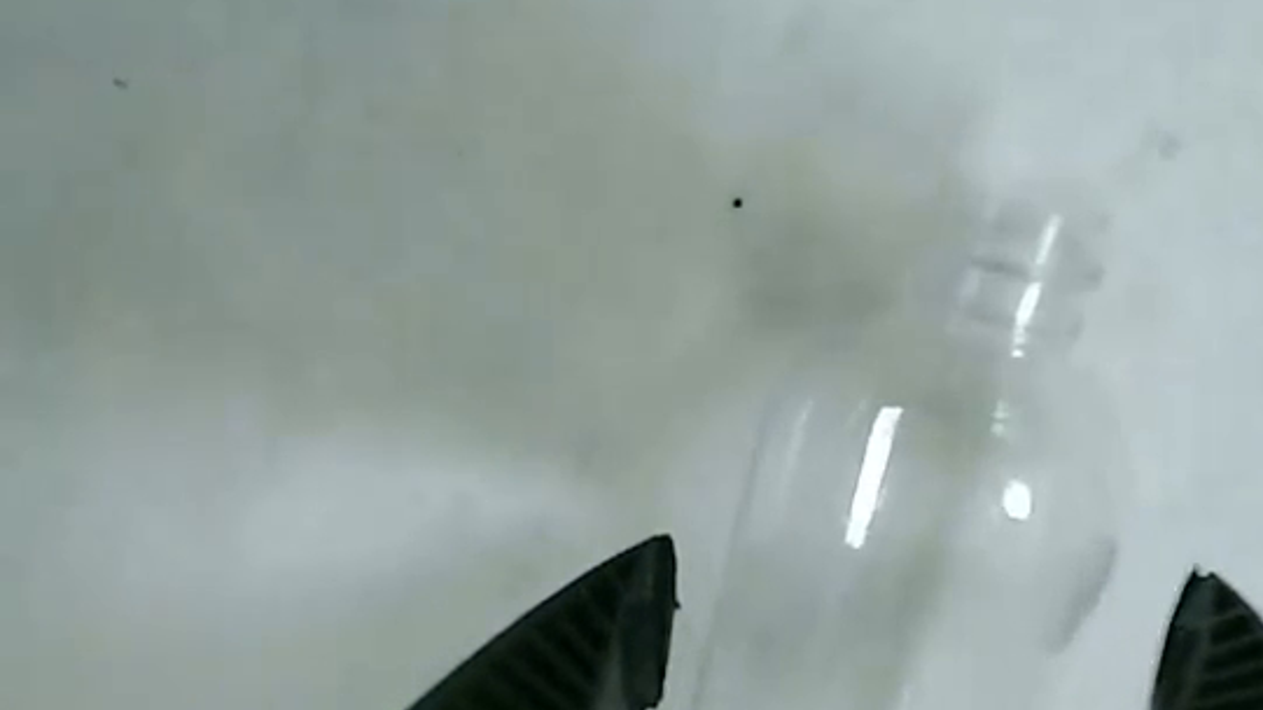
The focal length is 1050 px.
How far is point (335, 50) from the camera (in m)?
0.138
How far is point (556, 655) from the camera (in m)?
0.112
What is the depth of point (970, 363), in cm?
15.7
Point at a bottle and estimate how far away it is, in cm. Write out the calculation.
Location: (920, 552)
Opposite edges: (724, 579), (1043, 667)
Size in pixels = √((1043 - 724)² + (667 - 579)²) = 331 px
Real size ≈ 5.5 cm
Distance from the camera = focal length × real size / size in pixels = 1050 × 5.5 / 331 = 17.4 cm
